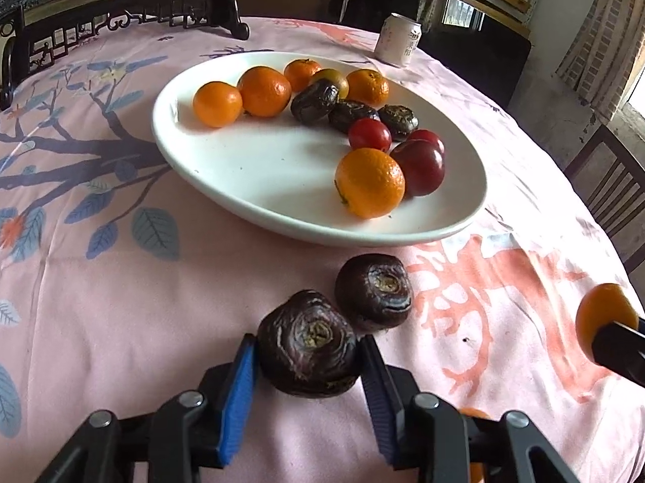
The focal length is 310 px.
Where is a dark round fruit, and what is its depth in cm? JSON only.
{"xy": [306, 341], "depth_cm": 11.3}
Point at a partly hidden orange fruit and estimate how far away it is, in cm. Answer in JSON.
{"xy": [371, 184], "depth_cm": 15.7}
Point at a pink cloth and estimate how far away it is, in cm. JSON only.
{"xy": [72, 280], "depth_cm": 12.8}
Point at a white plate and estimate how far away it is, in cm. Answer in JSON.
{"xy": [269, 170], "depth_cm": 19.2}
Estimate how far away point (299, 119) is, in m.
0.228
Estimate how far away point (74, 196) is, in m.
0.157
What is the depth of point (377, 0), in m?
1.928
